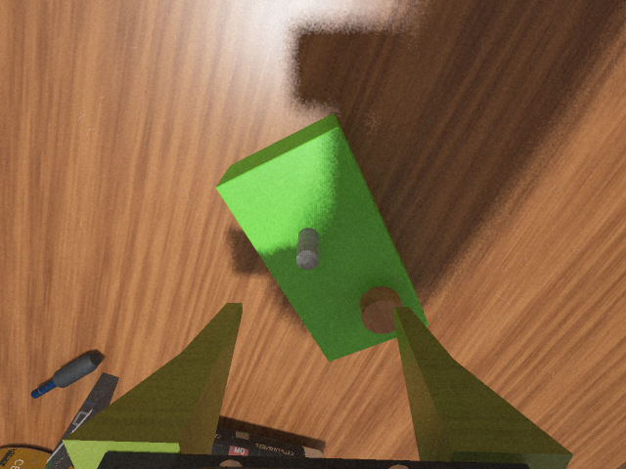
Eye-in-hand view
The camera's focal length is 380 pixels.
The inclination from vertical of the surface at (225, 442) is 8°.
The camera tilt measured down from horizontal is 63°.
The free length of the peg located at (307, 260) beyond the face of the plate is 1 in.
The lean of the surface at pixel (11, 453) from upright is 1°.
